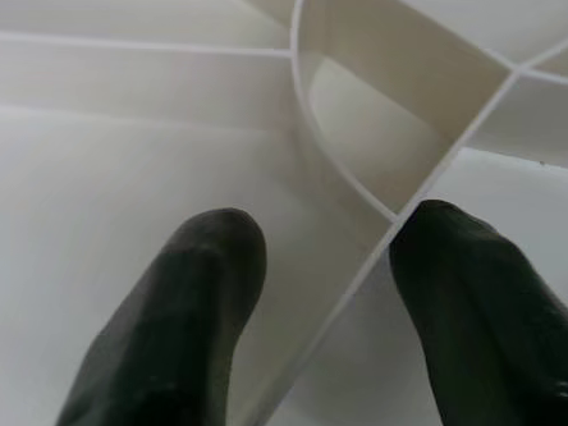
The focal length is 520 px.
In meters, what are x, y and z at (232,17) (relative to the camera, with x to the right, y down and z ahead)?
(-0.014, -0.055, 0.143)

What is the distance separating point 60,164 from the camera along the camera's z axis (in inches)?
5.28

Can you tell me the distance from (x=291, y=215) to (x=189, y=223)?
0.104ft

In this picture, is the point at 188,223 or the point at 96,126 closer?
the point at 188,223

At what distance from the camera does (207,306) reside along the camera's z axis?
6.6 centimetres

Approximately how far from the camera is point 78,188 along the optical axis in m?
0.132

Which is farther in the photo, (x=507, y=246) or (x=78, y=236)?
(x=78, y=236)

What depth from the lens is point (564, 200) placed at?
0.377 feet

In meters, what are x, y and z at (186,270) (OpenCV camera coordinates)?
(-0.013, 0.008, 0.070)

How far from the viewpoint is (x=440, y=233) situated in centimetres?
8.3

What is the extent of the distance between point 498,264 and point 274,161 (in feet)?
0.212

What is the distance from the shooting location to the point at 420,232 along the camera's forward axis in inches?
3.44

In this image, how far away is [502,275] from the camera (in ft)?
0.224

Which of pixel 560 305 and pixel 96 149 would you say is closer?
pixel 560 305

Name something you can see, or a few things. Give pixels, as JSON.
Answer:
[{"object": "thin upright rib", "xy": [376, 256]}]

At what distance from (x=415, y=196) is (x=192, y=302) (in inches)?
1.92

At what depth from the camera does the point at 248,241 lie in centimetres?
8.8
